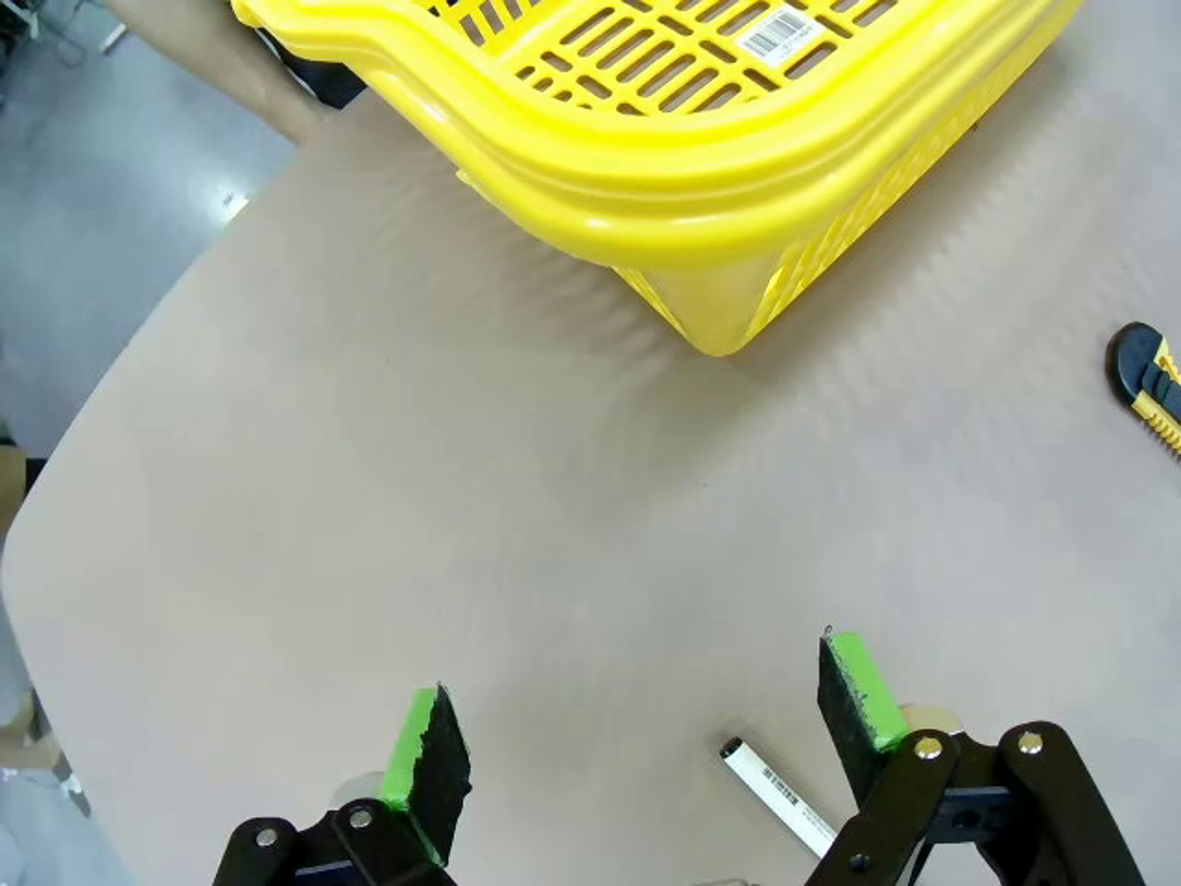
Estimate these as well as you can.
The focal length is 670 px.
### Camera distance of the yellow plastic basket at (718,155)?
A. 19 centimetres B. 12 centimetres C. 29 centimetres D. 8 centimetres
B

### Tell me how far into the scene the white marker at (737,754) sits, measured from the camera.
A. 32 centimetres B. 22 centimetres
B

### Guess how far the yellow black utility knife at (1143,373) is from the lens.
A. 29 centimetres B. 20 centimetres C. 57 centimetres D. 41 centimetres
B

